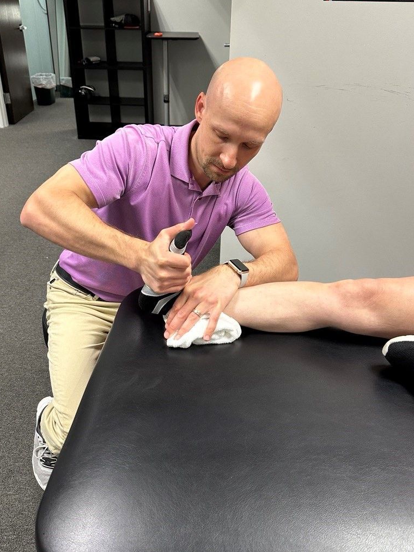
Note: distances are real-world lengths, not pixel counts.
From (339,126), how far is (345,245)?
1.57 ft

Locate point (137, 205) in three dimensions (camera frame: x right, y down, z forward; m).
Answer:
(-0.17, -0.17, 1.16)

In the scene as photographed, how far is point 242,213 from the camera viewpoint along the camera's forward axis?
4.15ft

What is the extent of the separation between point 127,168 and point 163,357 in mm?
504

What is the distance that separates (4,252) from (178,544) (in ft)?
7.97

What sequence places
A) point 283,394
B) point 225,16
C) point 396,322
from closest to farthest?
point 283,394 < point 396,322 < point 225,16

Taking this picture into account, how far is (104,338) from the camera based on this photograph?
1243mm

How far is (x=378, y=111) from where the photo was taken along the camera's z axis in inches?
66.8

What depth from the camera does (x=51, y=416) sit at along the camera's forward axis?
3.96ft

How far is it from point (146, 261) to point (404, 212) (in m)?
1.32

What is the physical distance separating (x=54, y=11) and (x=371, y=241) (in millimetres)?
6611

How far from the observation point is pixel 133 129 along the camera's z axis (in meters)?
1.16

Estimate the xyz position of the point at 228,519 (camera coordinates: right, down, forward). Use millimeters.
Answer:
(25, 280, 540)

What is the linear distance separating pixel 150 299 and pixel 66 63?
691cm

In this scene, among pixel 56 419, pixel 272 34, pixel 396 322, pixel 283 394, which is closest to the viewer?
pixel 283 394

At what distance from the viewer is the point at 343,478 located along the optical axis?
0.60 meters

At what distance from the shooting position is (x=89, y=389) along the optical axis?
74cm

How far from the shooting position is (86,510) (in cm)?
54

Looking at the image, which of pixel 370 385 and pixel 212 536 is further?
pixel 370 385

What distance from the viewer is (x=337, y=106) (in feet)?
5.62

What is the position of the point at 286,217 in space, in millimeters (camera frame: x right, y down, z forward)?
(325, -238, 1939)

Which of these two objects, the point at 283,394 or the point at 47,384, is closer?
the point at 283,394

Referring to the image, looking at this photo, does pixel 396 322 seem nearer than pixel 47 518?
No
